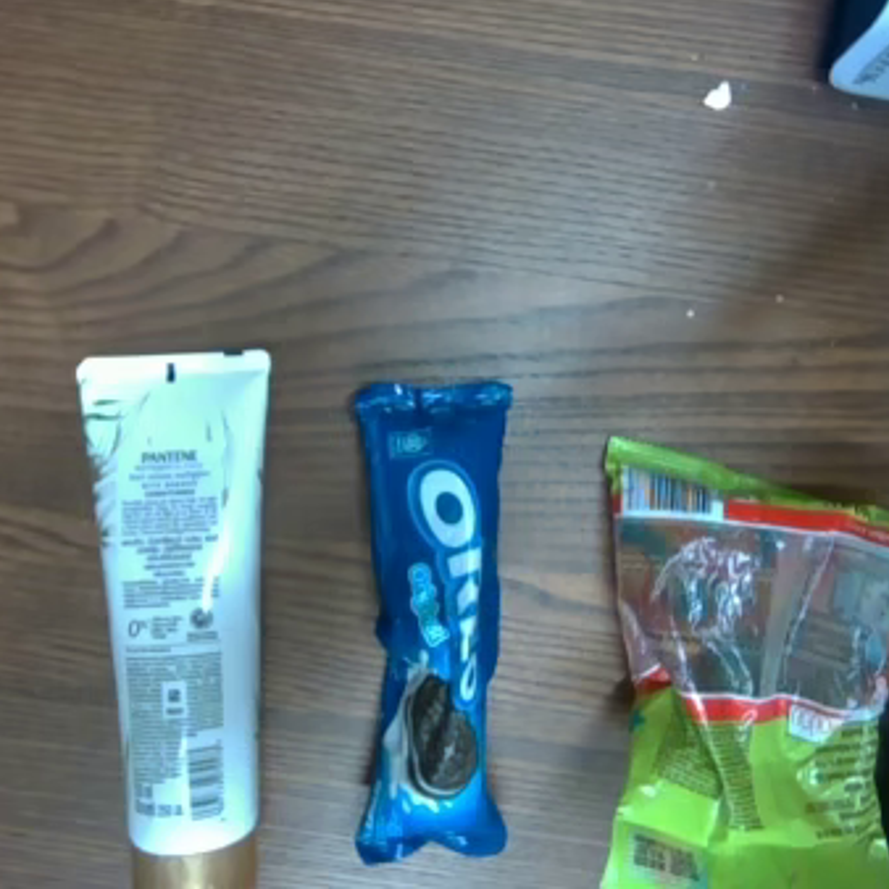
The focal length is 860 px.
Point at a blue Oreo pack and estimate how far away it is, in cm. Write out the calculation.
Position in the image: (432, 427)
Edges: (432, 387), (432, 837)
Span in pixels = 837 - 387 = 450 px
True span ≈ 17.4 cm
Depth = focal length * true span / span in pixels = 860 * 17.4 / 450 = 33.3 cm
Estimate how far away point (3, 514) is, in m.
0.353
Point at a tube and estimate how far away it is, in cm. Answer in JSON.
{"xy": [169, 406], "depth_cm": 33.9}
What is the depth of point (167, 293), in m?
0.350
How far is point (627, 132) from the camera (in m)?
0.352
